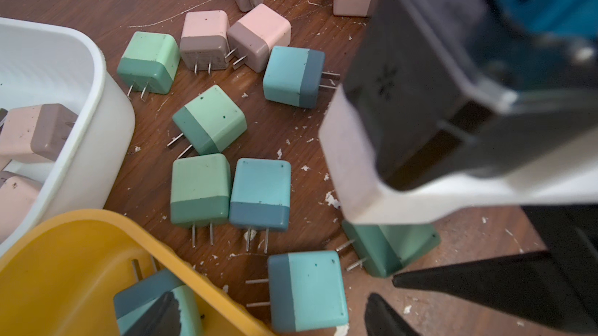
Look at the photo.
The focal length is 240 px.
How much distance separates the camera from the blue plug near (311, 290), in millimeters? Looks like 145 mm.
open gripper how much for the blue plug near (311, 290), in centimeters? Looks like 4.4 cm.
